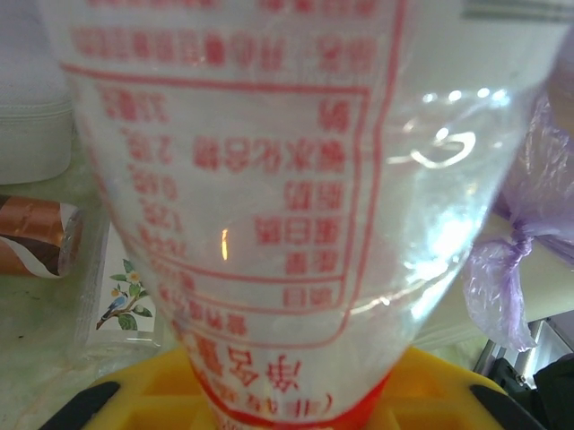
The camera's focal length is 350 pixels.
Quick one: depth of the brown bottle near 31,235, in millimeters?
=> 244 millimeters.
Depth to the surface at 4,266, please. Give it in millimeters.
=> 245 millimeters.
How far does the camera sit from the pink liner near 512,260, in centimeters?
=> 13.2 centimeters.
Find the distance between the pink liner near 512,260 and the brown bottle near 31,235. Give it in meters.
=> 0.286 meters.
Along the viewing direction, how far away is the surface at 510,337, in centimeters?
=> 13.6 centimeters.
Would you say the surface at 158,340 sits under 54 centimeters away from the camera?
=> Yes.
